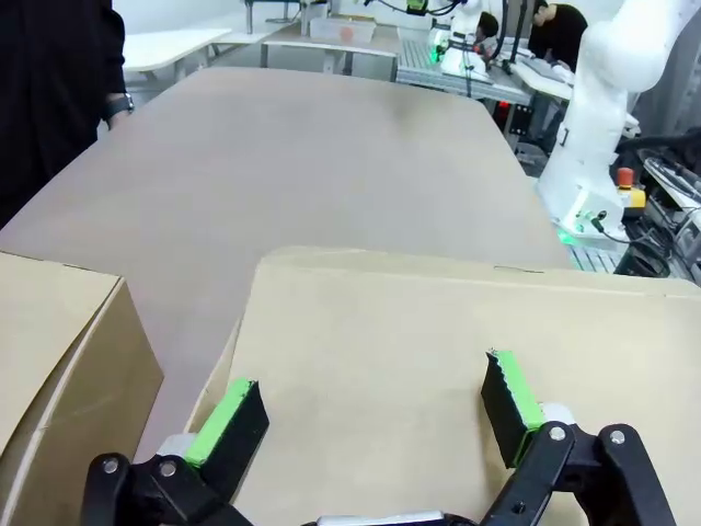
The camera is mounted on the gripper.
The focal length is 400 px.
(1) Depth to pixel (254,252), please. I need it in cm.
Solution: Depth: 32.5 centimetres.
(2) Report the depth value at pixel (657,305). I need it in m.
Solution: Approximately 0.201 metres.
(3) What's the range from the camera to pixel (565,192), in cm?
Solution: 62.7 centimetres, roughly.
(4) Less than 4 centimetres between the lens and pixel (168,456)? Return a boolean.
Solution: False
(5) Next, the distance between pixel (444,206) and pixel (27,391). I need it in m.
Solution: Just about 0.391 metres.
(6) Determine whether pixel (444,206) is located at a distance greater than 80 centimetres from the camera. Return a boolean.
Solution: False
